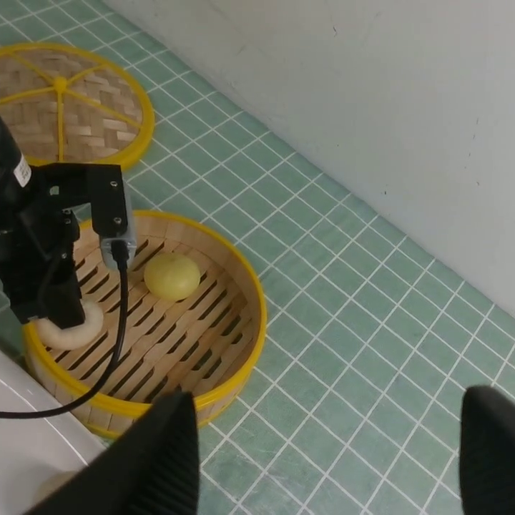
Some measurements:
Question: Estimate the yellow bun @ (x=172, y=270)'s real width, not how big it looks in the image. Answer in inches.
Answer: approximately 2.2 inches

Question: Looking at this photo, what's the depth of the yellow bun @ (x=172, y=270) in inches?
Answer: approximately 25.3 inches

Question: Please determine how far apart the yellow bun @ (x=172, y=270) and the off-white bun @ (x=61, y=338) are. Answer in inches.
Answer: approximately 4.9 inches

